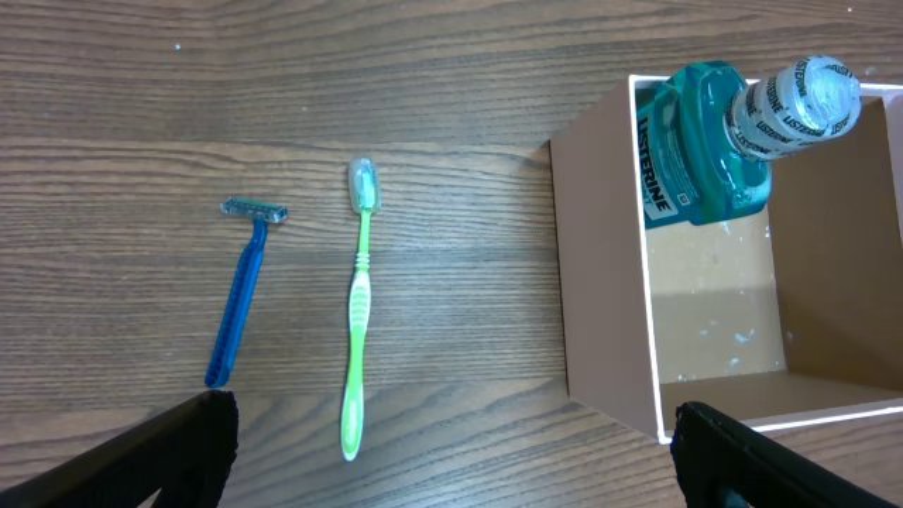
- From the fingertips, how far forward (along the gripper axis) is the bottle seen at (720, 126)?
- 5.1 in
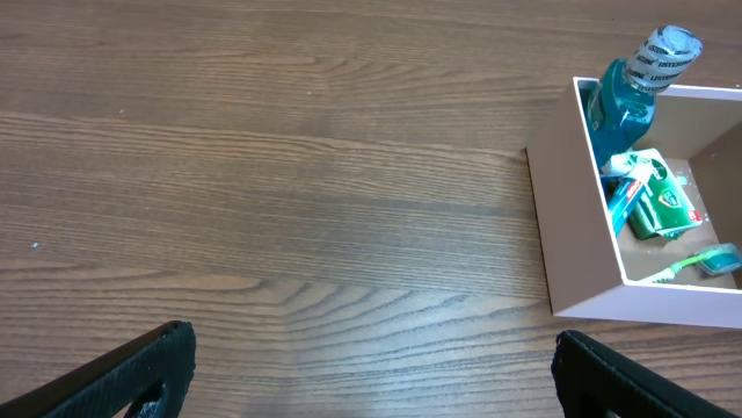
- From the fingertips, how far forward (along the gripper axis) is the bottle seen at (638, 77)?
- 8.1 in
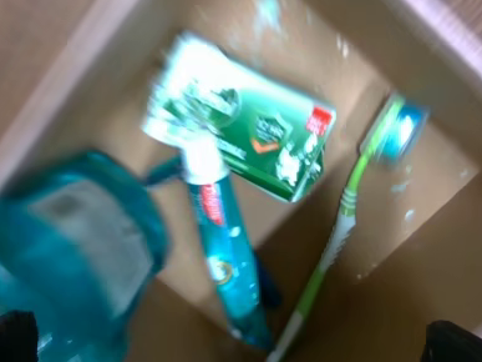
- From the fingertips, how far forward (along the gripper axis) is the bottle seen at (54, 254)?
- 2.0 in
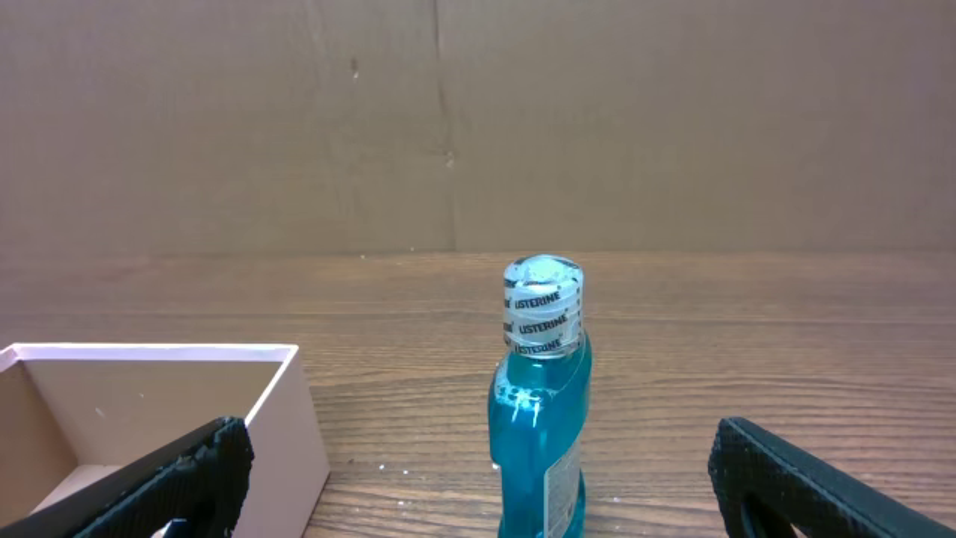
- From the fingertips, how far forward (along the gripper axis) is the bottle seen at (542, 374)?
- 3.1 in
